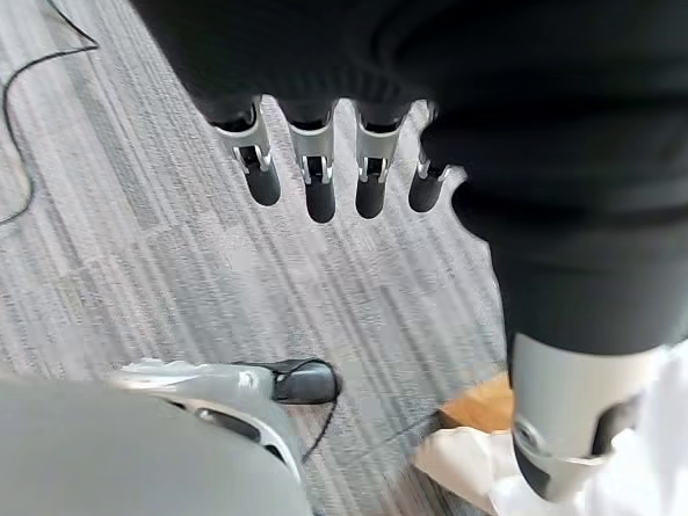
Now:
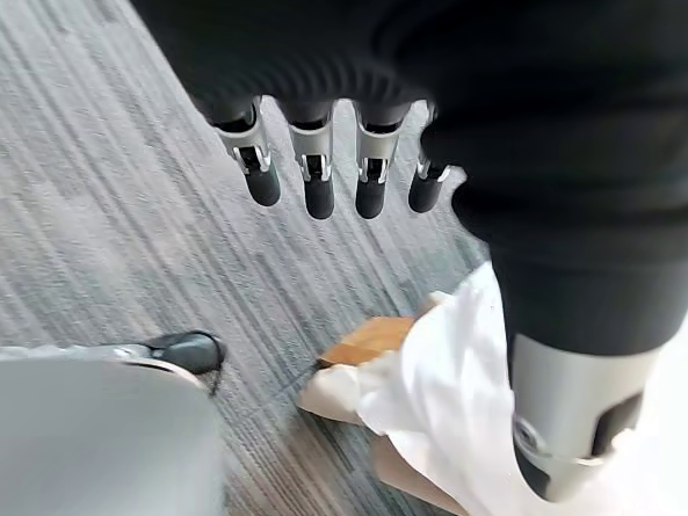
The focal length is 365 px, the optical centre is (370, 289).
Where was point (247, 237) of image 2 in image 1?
[374, 268]
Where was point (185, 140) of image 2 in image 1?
hidden
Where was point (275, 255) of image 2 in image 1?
[397, 293]
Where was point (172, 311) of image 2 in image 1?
[298, 337]
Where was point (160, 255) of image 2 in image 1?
[293, 283]
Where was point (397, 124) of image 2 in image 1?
on the gripper
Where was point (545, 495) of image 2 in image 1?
on the gripper
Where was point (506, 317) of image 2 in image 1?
on the gripper
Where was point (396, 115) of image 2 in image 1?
on the gripper
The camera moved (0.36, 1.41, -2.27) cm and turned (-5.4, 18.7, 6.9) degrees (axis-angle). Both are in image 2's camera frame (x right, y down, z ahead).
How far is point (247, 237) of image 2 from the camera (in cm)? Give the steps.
In image 1: (374, 268)
Lens distortion: small
Without the rotation = (374, 268) rotated by (5.4, -18.7, -6.9) degrees = (246, 238)
Shift in x = 246 - 247 = -1 px, too small to triangulate
Depth ≈ 62.5 cm
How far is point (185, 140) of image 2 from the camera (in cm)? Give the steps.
In image 1: hidden, so can't triangulate
Depth ≈ 58.1 cm
